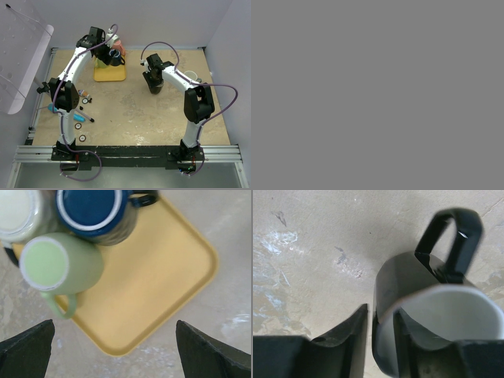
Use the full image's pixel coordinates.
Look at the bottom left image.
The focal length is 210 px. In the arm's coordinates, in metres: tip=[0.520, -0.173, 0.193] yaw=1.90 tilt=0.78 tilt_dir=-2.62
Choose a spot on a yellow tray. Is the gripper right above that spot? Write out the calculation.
Yellow tray: pixel (159, 279)
Going straight down, the gripper lands at: (139, 298)
Error right in the image ≈ 0.030 m
Error up in the image ≈ 0.028 m
Image right, in the arm's axes = (cos(yaw), sin(yaw)) = (cos(1.90), sin(1.90)) = (-0.323, 0.946)
Image up, in the arm's axes = (-sin(yaw), cos(yaw)) = (-0.946, -0.323)
Move = error right * image right + error up * image up = 0.030 * (-0.323, 0.946) + 0.028 * (-0.946, -0.323) = (-0.036, 0.019) m
Target = tip + move = (0.520, -0.173) + (-0.036, 0.019) = (0.484, -0.154) m
Length of the move = sqrt((-0.036)^2 + 0.019^2) = 0.041 m
Lined up (within 0.02 m)? 0.041 >= 0.02, so no
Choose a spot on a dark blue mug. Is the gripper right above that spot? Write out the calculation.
Dark blue mug: pixel (94, 200)
Going straight down, the gripper lands at: (139, 298)
Error right in the image ≈ -0.039 m
Error up in the image ≈ 0.114 m
Image right, in the arm's axes = (cos(yaw), sin(yaw)) = (cos(1.90), sin(1.90)) = (-0.323, 0.946)
Image up, in the arm's axes = (-sin(yaw), cos(yaw)) = (-0.946, -0.323)
Move = error right * image right + error up * image up = -0.039 * (-0.323, 0.946) + 0.114 * (-0.946, -0.323) = (-0.095, -0.074) m
Target = tip + move = (0.520, -0.173) + (-0.095, -0.074) = (0.425, -0.247) m
Length of the move = sqrt((-0.095)^2 + (-0.074)^2) = 0.120 m
Lined up (within 0.02 m)? 0.120 >= 0.02, so no
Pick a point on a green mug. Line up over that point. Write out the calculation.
Green mug: pixel (63, 264)
Going straight down, the gripper lands at: (139, 298)
Error right in the image ≈ -0.069 m
Error up in the image ≈ 0.045 m
Image right, in the arm's axes = (cos(yaw), sin(yaw)) = (cos(1.90), sin(1.90)) = (-0.323, 0.946)
Image up, in the arm's axes = (-sin(yaw), cos(yaw)) = (-0.946, -0.323)
Move = error right * image right + error up * image up = -0.069 * (-0.323, 0.946) + 0.045 * (-0.946, -0.323) = (-0.020, -0.080) m
Target = tip + move = (0.520, -0.173) + (-0.020, -0.080) = (0.500, -0.253) m
Length of the move = sqrt((-0.020)^2 + (-0.080)^2) = 0.082 m
Lined up before moving (within 0.02 m)? 0.082 >= 0.02, so no
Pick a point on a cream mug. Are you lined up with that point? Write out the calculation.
Cream mug: pixel (10, 204)
Going straight down, the gripper lands at: (139, 298)
Error right in the image ≈ -0.138 m
Error up in the image ≈ 0.113 m
Image right, in the arm's axes = (cos(yaw), sin(yaw)) = (cos(1.90), sin(1.90)) = (-0.323, 0.946)
Image up, in the arm's axes = (-sin(yaw), cos(yaw)) = (-0.946, -0.323)
Move = error right * image right + error up * image up = -0.138 * (-0.323, 0.946) + 0.113 * (-0.946, -0.323) = (-0.062, -0.167) m
Target = tip + move = (0.520, -0.173) + (-0.062, -0.167) = (0.458, -0.340) m
Length of the move = sqrt((-0.062)^2 + (-0.167)^2) = 0.178 m
Lined up (within 0.02 m)? 0.178 >= 0.02, so no
